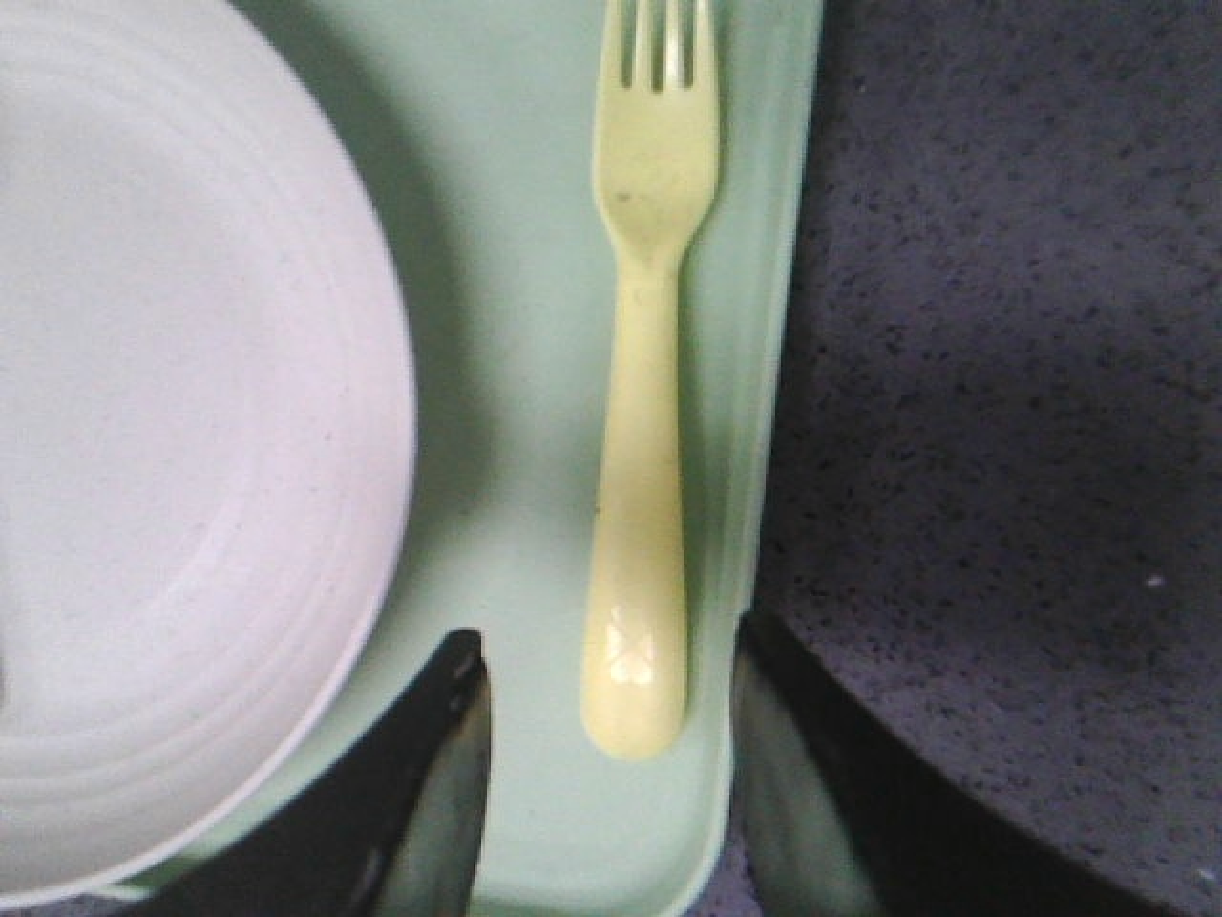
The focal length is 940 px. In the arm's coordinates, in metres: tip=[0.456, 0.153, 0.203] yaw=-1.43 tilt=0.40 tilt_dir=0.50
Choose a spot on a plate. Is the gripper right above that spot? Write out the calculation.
Plate: at (174, 438)
Going straight down, the gripper lands at: (679, 600)
Gap right in the picture: about -0.105 m
Gap up in the picture: about 0.035 m
Picture right, in the arm's axes = (cos(yaw), sin(yaw)) = (cos(-1.43), sin(-1.43)) = (0.140, -0.990)
Picture up, in the arm's axes = (-sin(yaw), cos(yaw)) = (0.990, 0.140)
Move = gap right * picture right + gap up * picture up = -0.105 * (0.140, -0.990) + 0.035 * (0.990, 0.140) = (0.020, 0.109) m
Goal = tip + move = (0.456, 0.153) + (0.020, 0.109) = (0.476, 0.262) m
Distance to move = sqrt(0.020^2 + 0.109^2) = 0.111 m
Lined up (within 0.02 m)? 0.111 >= 0.02, so no
